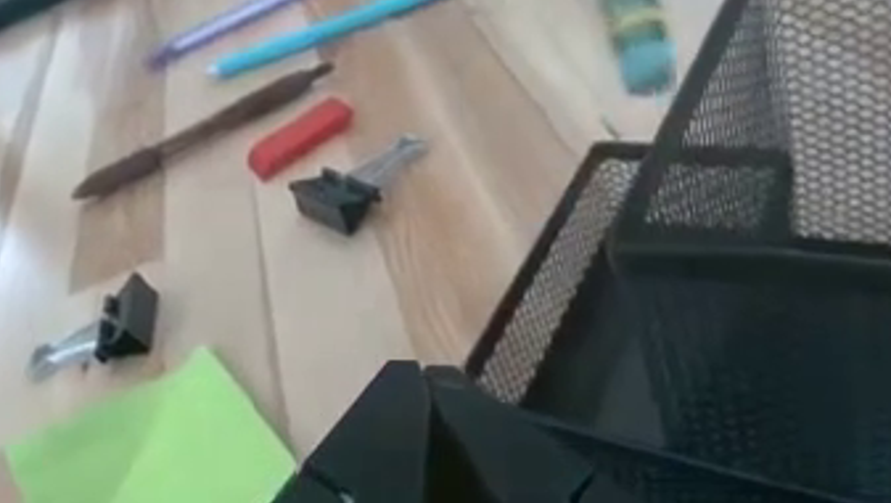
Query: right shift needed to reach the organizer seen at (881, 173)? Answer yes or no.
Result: yes
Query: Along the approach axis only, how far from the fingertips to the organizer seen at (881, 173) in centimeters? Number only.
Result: 14.7
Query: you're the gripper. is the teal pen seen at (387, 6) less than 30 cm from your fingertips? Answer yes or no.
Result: no
